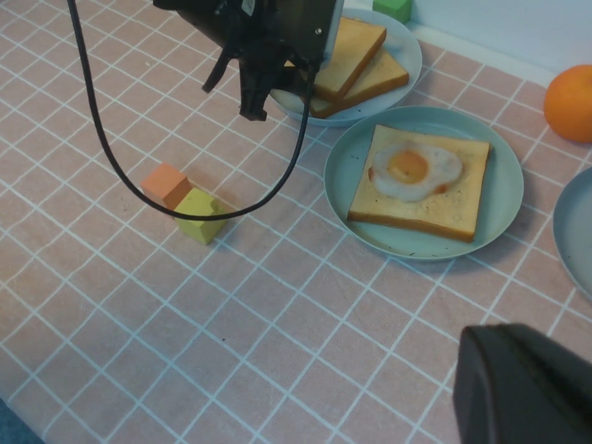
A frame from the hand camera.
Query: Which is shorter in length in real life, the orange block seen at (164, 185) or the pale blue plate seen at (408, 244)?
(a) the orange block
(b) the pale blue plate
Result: a
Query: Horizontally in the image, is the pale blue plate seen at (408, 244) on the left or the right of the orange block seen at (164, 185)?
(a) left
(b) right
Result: b
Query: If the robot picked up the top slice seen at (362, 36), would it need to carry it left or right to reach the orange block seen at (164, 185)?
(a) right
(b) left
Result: b
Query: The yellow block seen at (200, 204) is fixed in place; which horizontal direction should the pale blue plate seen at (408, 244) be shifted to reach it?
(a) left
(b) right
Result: a
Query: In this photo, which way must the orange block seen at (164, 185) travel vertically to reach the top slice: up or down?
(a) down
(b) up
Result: b
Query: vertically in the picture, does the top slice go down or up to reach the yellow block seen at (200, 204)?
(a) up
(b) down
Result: b
